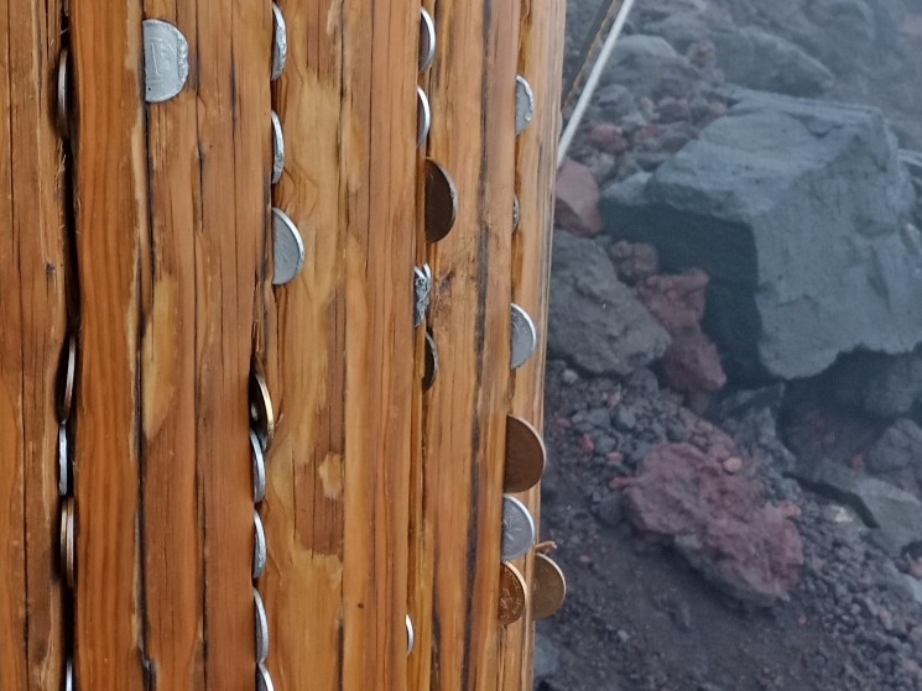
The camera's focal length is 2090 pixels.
Taking its longest dimension, the reddish rock at (717, 518) measures about 0.37 meters.
Seen from the camera, the large gray boulder at (835, 235) lies at a depth of 4.72 meters.
